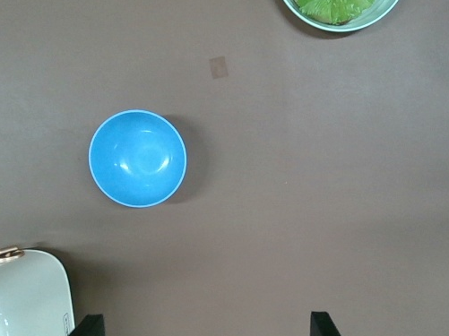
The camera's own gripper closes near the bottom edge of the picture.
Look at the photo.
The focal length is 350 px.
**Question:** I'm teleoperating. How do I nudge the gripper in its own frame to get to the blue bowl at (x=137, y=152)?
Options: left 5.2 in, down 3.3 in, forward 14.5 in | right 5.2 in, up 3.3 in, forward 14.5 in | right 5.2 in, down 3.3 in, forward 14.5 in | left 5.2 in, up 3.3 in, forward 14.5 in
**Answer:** left 5.2 in, up 3.3 in, forward 14.5 in

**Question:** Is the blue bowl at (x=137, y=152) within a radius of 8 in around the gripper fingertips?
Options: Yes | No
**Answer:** No

